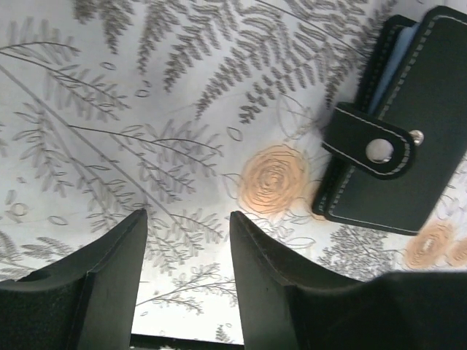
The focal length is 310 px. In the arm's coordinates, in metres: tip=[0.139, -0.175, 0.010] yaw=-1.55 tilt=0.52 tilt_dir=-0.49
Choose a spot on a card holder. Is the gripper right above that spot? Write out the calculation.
Card holder: at (399, 138)
Spot straight below the gripper: (184, 209)
Error right in the picture ≈ 0.076 m
Error up in the picture ≈ 0.042 m
Picture right, in the arm's axes = (cos(yaw), sin(yaw)) = (cos(-1.55), sin(-1.55)) = (0.021, -1.000)
Picture up, in the arm's axes = (-sin(yaw), cos(yaw)) = (1.000, 0.021)
Move = error right × picture right + error up × picture up = 0.076 × (0.021, -1.000) + 0.042 × (1.000, 0.021) = (0.044, -0.075) m
Goal = tip + move = (0.139, -0.175) + (0.044, -0.075) = (0.183, -0.250) m
Length of the move = √(0.044² + (-0.075)²) = 0.087 m
Lined up (within 0.02 m)? 0.087 ≥ 0.02, so no
